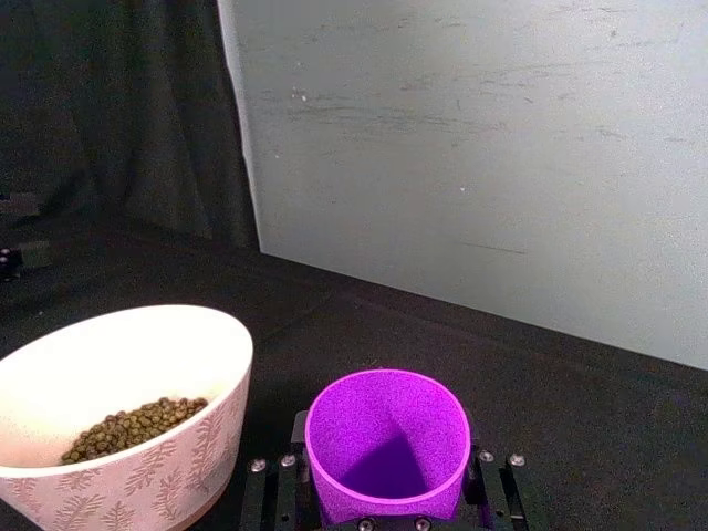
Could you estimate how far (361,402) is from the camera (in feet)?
0.536

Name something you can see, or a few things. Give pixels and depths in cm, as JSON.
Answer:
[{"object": "beans", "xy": [136, 425], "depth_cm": 25.9}, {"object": "cup", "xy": [386, 446], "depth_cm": 16.8}]

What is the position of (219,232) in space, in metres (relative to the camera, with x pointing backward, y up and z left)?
(-0.938, 0.072, 0.288)

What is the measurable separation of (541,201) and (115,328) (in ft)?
1.856

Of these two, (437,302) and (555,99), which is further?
(555,99)

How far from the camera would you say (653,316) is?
1.947ft

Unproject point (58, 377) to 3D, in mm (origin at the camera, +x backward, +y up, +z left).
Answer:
(-244, -63, 167)

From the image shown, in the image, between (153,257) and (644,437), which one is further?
(153,257)

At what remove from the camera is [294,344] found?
375 millimetres

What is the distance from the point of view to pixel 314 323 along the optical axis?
15.88 inches

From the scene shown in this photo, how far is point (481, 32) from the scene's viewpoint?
59.6cm

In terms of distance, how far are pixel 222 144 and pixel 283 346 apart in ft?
2.048

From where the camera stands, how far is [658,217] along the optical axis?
549 mm

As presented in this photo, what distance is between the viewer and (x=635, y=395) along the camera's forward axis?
299mm

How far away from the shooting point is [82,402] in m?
0.254

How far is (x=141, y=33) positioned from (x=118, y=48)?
0.047 metres

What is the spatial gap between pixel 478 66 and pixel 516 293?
0.347 meters

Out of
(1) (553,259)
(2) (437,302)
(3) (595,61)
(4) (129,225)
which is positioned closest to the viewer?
(2) (437,302)
